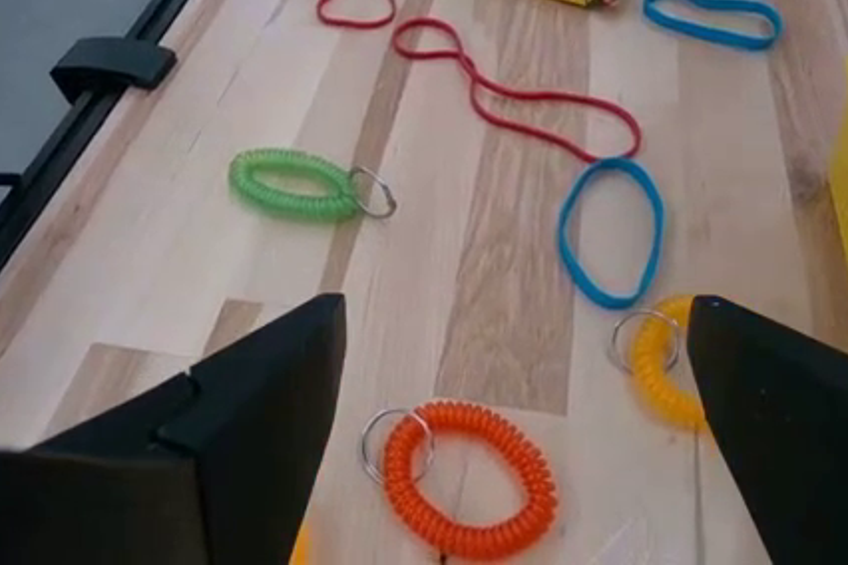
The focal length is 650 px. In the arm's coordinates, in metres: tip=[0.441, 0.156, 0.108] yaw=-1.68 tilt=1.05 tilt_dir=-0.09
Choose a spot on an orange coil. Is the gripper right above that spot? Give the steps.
Orange coil: at (466, 536)
Spot straight below the gripper: (506, 513)
Offset right in the picture ≈ -0.012 m
Offset up in the picture ≈ -0.007 m
Picture right, in the arm's axes = (cos(yaw), sin(yaw)) = (cos(-1.68), sin(-1.68)) = (-0.109, -0.994)
Picture up, in the arm's axes = (-sin(yaw), cos(yaw)) = (0.994, -0.109)
Move = offset right × picture right + offset up × picture up = -0.012 × (-0.109, -0.994) + (-0.007) × (0.994, -0.109) = (-0.006, 0.013) m
Target = tip + move = (0.441, 0.156) + (-0.006, 0.013) = (0.435, 0.169) m
Distance to move = √((-0.006)² + 0.013²) = 0.014 m
Lined up (within 0.02 m)? 0.014 < 0.02, so yes
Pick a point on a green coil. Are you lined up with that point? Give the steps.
Green coil: at (321, 207)
Spot straight below the gripper: (506, 513)
Offset right in the picture ≈ -0.072 m
Offset up in the picture ≈ 0.119 m
Picture right, in the arm's axes = (cos(yaw), sin(yaw)) = (cos(-1.68), sin(-1.68)) = (-0.109, -0.994)
Picture up, in the arm's axes = (-sin(yaw), cos(yaw)) = (0.994, -0.109)
Move = offset right × picture right + offset up × picture up = -0.072 × (-0.109, -0.994) + 0.119 × (0.994, -0.109) = (0.126, 0.059) m
Target = tip + move = (0.441, 0.156) + (0.126, 0.059) = (0.567, 0.215) m
Distance to move = √(0.126² + 0.059²) = 0.139 m
Lined up (within 0.02 m)? 0.139 ≥ 0.02, so no
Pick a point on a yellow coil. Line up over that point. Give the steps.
Yellow coil: at (675, 404)
Spot straight below the gripper: (506, 513)
Offset right in the picture ≈ 0.058 m
Offset up in the picture ≈ 0.031 m
Picture right, in the arm's axes = (cos(yaw), sin(yaw)) = (cos(-1.68), sin(-1.68)) = (-0.109, -0.994)
Picture up, in the arm's axes = (-sin(yaw), cos(yaw)) = (0.994, -0.109)
Move = offset right × picture right + offset up × picture up = 0.058 × (-0.109, -0.994) + 0.031 × (0.994, -0.109) = (0.024, -0.061) m
Target = tip + move = (0.441, 0.156) + (0.024, -0.061) = (0.465, 0.095) m
Distance to move = √(0.024² + (-0.061)²) = 0.066 m
Already lined up (within 0.02 m)? 0.066 ≥ 0.02, so no
